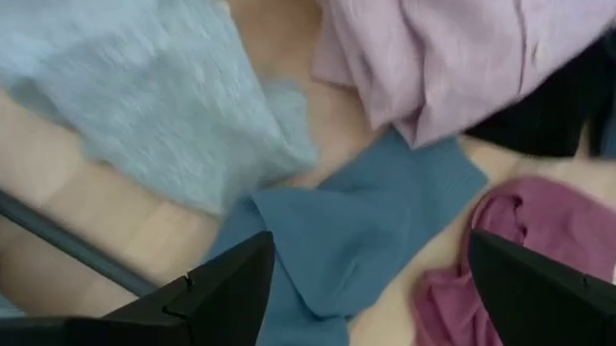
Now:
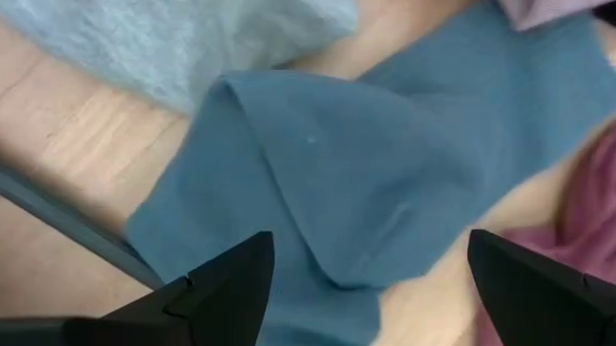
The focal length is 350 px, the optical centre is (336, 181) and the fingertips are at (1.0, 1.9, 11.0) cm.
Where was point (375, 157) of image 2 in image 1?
[332, 234]
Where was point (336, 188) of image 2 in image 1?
[311, 253]
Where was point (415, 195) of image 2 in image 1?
[361, 254]
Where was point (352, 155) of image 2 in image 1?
[318, 234]
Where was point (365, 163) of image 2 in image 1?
[327, 237]
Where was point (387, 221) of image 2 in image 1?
[346, 271]
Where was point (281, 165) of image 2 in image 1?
[277, 242]
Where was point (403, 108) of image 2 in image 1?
[349, 201]
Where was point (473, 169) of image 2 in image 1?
[395, 234]
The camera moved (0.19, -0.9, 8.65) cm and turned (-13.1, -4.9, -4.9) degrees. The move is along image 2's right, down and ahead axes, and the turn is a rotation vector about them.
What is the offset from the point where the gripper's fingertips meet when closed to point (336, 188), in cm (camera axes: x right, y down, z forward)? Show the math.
Match in image 1: (311, 253)
Lens distortion: small, but the point shifts too little to triangulate reliably
Estimated depth ≈ 13.3 cm
Right of the camera = (x - centre x) × depth / focal length = (336 - 336) × 13.3 / 350 = 0.0 cm
Down from the camera = (y - centre y) × depth / focal length = (188 - 181) × 13.3 / 350 = 0.3 cm
From the fingertips = (right, down, depth) - fingertips = (0.0, 0.3, 13.3) - (1.0, 1.9, 11.0) = (-1.0, -1.6, 2.3) cm
Is that point where the fingertips would close? no
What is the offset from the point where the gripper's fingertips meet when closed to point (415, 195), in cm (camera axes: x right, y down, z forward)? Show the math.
Match in image 1: (361, 254)
Lens distortion: small
Corrected for the turn = (361, 254) rotated by (13.1, 4.9, 4.9) degrees = (388, 176)
Shift in x = 388 - 415 = -27 px
Pixels from centre = 388 - 336 = 52 px
Depth = (focal length × move right - pixels from centre × move ahead) / shift = (350 × 0.19 - 52 × 8.65) / (-27) = (66.5 - 449.8) / (-27) = -383.3 / (-27) = 14.2 cm
Right of the camera = (x - centre x) × depth / focal length = (415 - 336) × 14.2 / 350 = 3.2 cm
Down from the camera = (y - centre y) × depth / focal length = (195 - 181) × 14.2 / 350 = 0.6 cm
From the fingertips = (right, down, depth) - fingertips = (3.2, 0.6, 14.2) - (1.0, 1.9, 11.0) = (2.2, -1.3, 3.2) cm
Is that point where the fingertips would close? no
